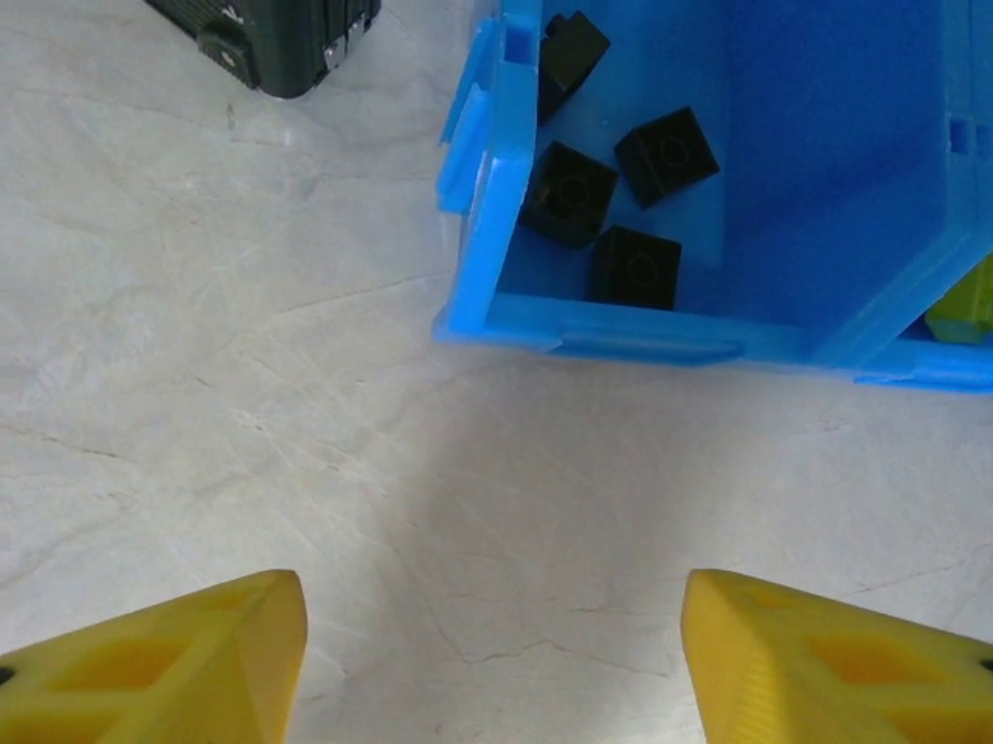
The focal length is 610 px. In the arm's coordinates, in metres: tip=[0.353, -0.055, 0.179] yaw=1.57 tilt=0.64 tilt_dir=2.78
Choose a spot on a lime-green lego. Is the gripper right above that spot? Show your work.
Lime-green lego: at (965, 303)
Where the gripper would land: (389, 514)
Gap right in the picture ≈ 0.261 m
Gap up in the picture ≈ 0.093 m
Picture right, in the arm's axes = (cos(yaw), sin(yaw)) = (cos(1.57), sin(1.57)) = (0.001, 1.000)
Picture up, in the arm's axes = (-sin(yaw), cos(yaw)) = (-1.000, 0.001)
Move = gap right * picture right + gap up * picture up = 0.261 * (0.001, 1.000) + 0.093 * (-1.000, 0.001) = (-0.093, 0.261) m
Target = tip + move = (0.353, -0.055) + (-0.093, 0.261) = (0.260, 0.206) m
Length of the move = sqrt((-0.093)^2 + 0.261^2) = 0.277 m
Lined up (within 0.02 m)? 0.277 >= 0.02, so no
